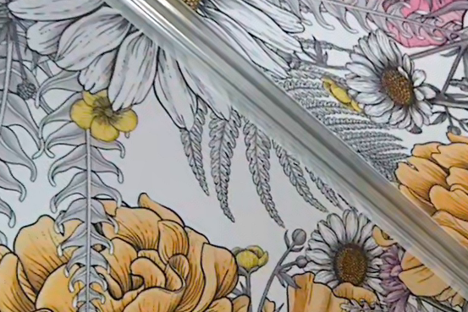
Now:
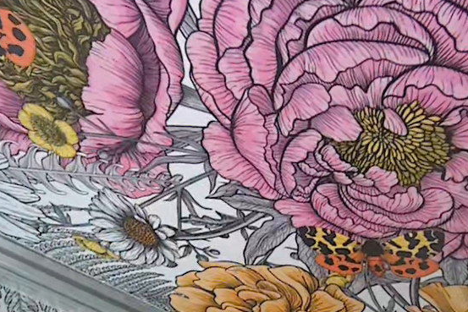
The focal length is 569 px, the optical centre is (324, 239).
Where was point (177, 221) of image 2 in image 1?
[444, 83]
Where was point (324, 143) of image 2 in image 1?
out of view
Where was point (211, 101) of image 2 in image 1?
out of view
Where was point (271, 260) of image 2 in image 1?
out of view
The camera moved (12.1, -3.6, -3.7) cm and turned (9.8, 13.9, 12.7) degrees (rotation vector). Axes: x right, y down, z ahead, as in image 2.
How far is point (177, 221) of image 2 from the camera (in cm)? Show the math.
Match in image 1: (444, 83)
Lens distortion: small, but non-square pixels can throw off triangulation
Depth ≈ 64.7 cm
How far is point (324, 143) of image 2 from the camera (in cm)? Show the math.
Match in image 1: out of view, so can't triangulate
Depth ≈ 50.7 cm
